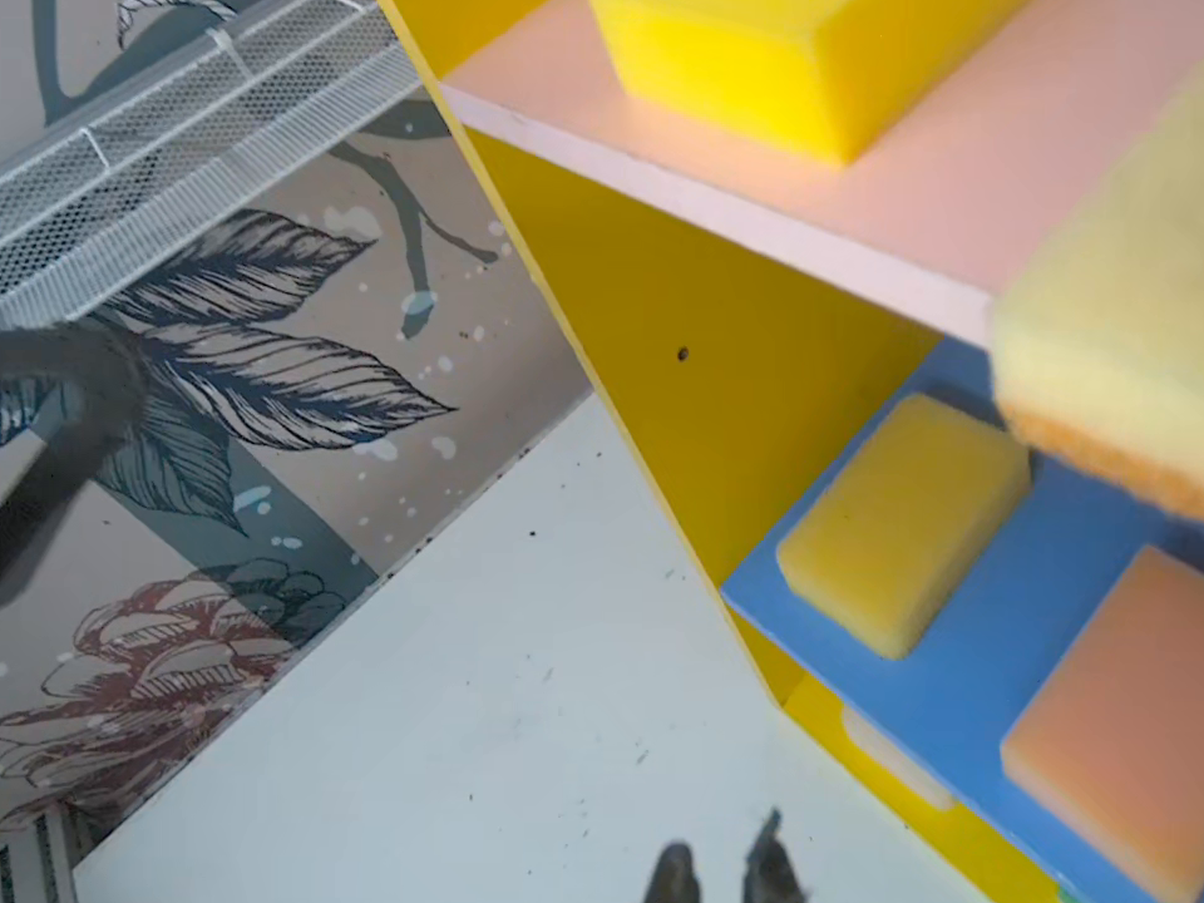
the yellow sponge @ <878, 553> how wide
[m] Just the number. 0.073
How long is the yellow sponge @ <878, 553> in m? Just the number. 0.114
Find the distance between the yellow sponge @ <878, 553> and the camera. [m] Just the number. 0.379
